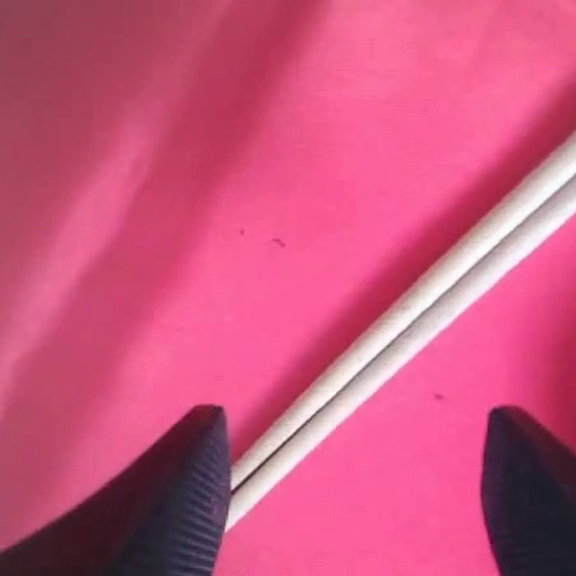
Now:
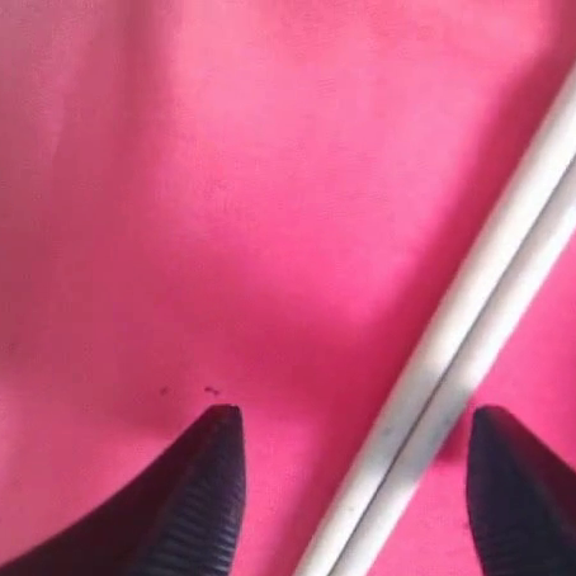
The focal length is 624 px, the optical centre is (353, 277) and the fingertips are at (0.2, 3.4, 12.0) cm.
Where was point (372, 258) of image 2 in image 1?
[434, 175]
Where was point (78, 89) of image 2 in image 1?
out of view
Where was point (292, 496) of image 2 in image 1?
[318, 334]
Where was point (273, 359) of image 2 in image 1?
[337, 231]
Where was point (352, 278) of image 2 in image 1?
[414, 185]
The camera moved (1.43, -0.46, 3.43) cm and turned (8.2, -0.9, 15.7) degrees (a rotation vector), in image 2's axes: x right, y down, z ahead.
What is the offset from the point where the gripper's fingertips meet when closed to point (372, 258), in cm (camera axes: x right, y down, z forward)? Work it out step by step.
In image 1: (434, 175)
Lens distortion: small
Corrected for the turn = (434, 175) rotated by (-8.2, 0.9, -15.7) degrees = (424, 245)
Parallax in x = 424 − 372 = 52 px
Pixels from centre = 424 − 353 = 71 px
Depth = (focal length × move right − pixels from centre × move ahead) ÷ parallax = (624 × 1.43 − 71 × 3.43) ÷ 52 = (892.32 − 243.53) ÷ 52 = 648.79 ÷ 52 = 12.5 cm
Right of the camera = (x − centre x) × depth ÷ focal length = (372 − 353) × 12.5 ÷ 624 = 0.4 cm
Down from the camera = (y − centre y) × depth ÷ focal length = (258 − 277) × 12.5 ÷ 624 = -0.4 cm
From the fingertips = (right, down, depth) − fingertips = (0.4, -0.4, 12.5) − (0.2, 3.4, 12.0) = (0.2, -3.8, 0.5) cm
Between the fingers? no
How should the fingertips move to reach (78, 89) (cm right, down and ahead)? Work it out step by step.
In image 1: out of view, so can't triangulate
Depth ≈ 11.2 cm
Right of the camera = (x − centre x) × depth ÷ focal length = (78 − 353) × 11.2 ÷ 624 = -4.9 cm
Down from the camera = (y − centre y) × depth ÷ focal length = (89 − 277) × 11.2 ÷ 624 = -3.4 cm
From the fingertips = (right, down, depth) − fingertips = (-4.9, -3.4, 11.2) − (0.2, 3.4, 12.0) = (-5.1, -6.8, -0.8) cm
Between the fingers? no
